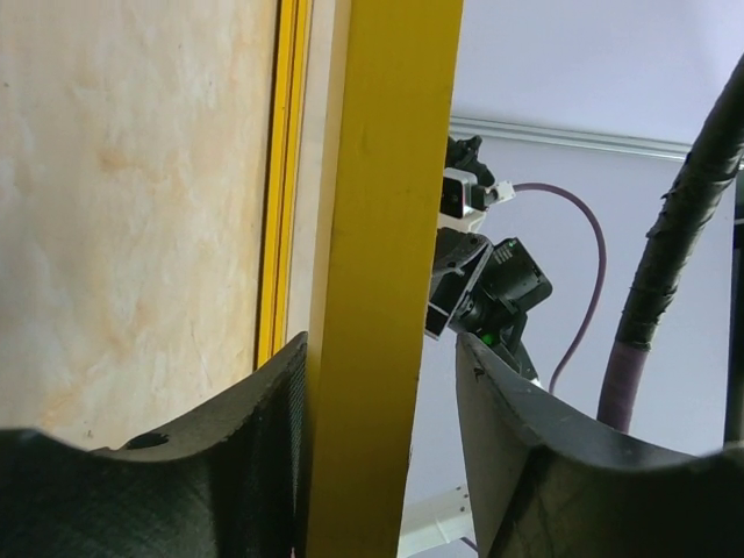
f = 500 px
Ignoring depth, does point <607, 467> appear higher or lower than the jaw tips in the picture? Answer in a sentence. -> In the picture, point <607, 467> appears lower than the jaw tips.
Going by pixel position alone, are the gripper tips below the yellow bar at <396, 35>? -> Yes.
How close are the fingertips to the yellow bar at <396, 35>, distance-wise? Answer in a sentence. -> Measured from the fingertips, the yellow bar at <396, 35> is 0.096 metres away.
